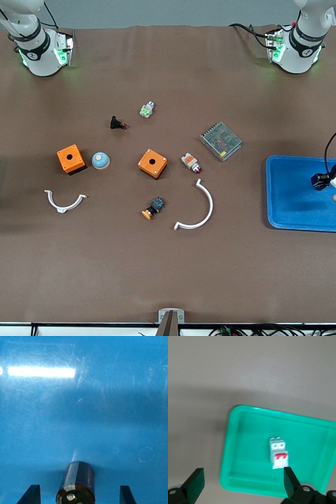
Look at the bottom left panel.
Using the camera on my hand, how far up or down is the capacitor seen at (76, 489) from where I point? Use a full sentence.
Relative to where the jaws point in the wrist view, the capacitor seen at (76, 489) is 2.0 centimetres up.
